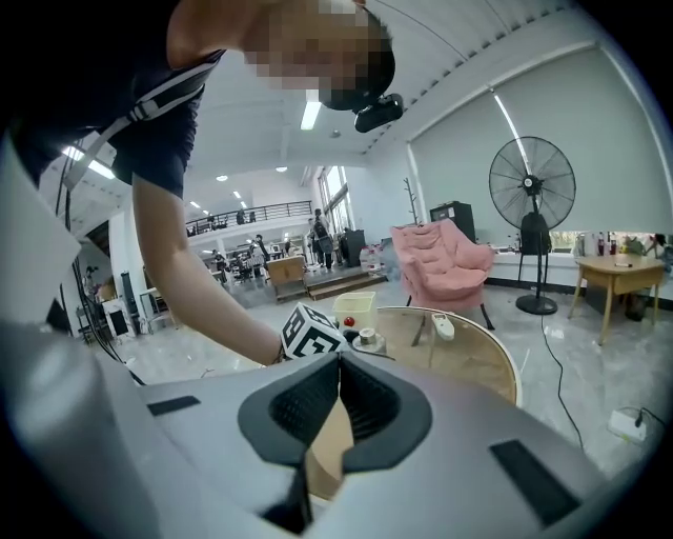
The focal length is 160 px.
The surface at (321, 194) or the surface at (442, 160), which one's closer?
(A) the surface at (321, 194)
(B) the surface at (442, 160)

B

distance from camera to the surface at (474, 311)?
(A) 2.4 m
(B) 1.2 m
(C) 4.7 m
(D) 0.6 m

B

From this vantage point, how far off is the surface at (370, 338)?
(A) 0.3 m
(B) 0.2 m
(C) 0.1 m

A

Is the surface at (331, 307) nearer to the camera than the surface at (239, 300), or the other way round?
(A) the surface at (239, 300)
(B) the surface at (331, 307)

B

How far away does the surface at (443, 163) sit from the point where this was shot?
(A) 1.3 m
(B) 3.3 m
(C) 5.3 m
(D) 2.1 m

D

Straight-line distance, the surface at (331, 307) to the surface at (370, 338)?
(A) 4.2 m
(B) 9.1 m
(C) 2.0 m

C

